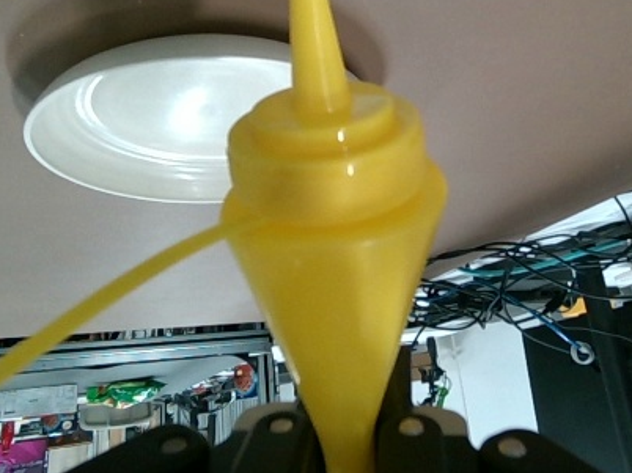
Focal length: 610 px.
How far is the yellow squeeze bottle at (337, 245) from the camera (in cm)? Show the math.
Real size ≈ 3.8 cm
Edge pixels: (222, 220), (423, 264)
Size in pixels = √((423 - 222)² + (264 - 220)²) = 206 px
Distance = focal length × real size / size in pixels = 610 × 3.8 / 206 = 11.3 cm
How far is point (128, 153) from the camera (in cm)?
39.1
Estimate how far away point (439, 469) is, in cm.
10.4
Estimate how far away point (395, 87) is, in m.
0.38
